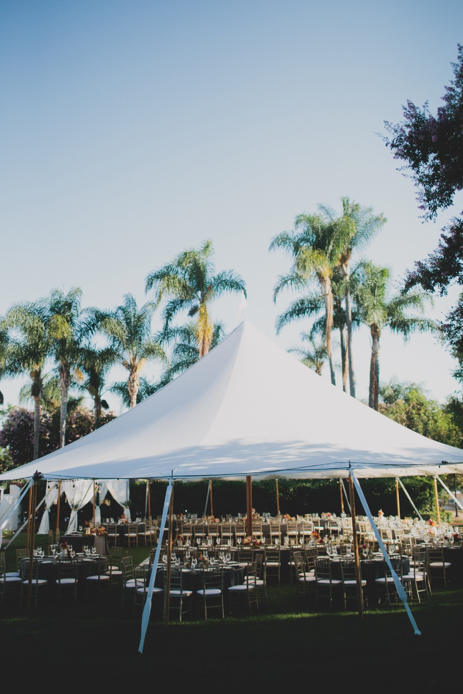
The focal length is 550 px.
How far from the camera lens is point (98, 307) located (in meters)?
26.2

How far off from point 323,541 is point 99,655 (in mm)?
8356

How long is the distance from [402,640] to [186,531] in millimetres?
11151

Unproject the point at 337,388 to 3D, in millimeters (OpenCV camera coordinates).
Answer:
(2258, 888, 11594)

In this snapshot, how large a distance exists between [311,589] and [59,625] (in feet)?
15.6

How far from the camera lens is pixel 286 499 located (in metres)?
22.9

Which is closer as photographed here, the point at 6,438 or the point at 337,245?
the point at 337,245

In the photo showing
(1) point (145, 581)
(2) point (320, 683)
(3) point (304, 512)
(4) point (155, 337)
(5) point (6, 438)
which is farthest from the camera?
(5) point (6, 438)

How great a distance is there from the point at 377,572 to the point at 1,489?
58.1ft

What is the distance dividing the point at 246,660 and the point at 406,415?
1518 inches

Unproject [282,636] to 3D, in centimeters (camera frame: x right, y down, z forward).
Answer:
(70, 399, 752)

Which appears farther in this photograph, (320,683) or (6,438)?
(6,438)

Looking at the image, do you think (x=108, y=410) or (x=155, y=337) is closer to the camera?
(x=155, y=337)

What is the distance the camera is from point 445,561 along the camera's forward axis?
11875 millimetres

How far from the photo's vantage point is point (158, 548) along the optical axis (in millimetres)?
7590

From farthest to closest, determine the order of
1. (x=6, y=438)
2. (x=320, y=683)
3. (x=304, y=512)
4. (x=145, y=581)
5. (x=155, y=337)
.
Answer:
1. (x=6, y=438)
2. (x=155, y=337)
3. (x=304, y=512)
4. (x=145, y=581)
5. (x=320, y=683)

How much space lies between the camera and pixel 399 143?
834 cm

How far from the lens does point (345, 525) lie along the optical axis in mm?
17359

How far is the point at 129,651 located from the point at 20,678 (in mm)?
1411

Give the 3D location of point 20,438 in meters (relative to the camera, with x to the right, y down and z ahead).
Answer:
(-12.43, 5.36, 32.09)

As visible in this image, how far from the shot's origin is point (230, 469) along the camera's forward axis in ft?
26.8

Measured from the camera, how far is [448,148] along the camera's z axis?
7.88m

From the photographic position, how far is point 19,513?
25359mm
